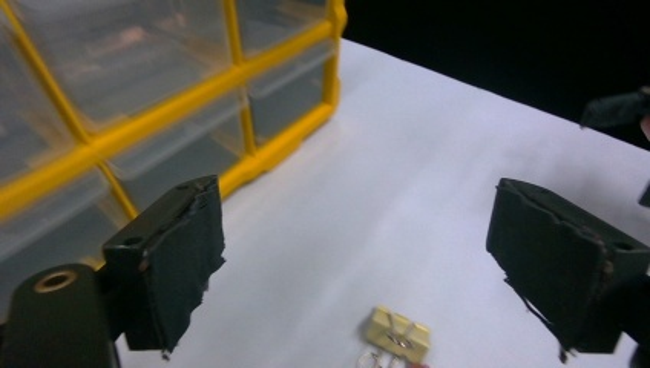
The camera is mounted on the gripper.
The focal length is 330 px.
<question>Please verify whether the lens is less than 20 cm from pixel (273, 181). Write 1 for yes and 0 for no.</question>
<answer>0</answer>
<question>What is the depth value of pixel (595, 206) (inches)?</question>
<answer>13 in</answer>
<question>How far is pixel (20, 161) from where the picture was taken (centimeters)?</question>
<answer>17 cm</answer>
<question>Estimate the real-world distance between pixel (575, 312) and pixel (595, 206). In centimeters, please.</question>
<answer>36 cm</answer>
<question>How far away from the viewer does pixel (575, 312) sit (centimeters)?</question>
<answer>7 cm</answer>
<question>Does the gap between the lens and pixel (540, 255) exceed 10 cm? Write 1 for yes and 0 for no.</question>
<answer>0</answer>
